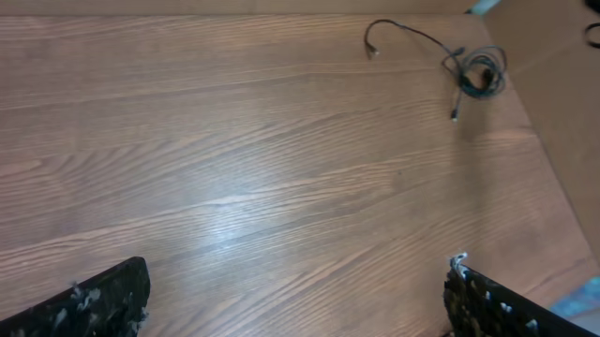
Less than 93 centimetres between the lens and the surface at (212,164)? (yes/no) yes
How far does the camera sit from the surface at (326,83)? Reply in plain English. The camera's distance to the surface at (326,83) comes out to 67.0 centimetres.
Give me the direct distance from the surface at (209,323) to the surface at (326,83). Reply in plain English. A string stretched from the surface at (209,323) to the surface at (326,83) would measure 51.2 centimetres.
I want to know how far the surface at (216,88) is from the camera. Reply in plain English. The camera sees the surface at (216,88) at a depth of 58.1 centimetres.
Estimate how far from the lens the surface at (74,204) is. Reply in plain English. The surface at (74,204) has a depth from the camera of 45.3 centimetres.
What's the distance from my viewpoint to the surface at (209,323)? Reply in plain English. The surface at (209,323) appears at a camera distance of 46.8 centimetres.
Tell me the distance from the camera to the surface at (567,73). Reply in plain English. The z-distance from the camera to the surface at (567,73) is 77.7 centimetres.
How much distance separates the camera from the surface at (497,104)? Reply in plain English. Relative to the camera, the surface at (497,104) sits at a depth of 84.7 centimetres.
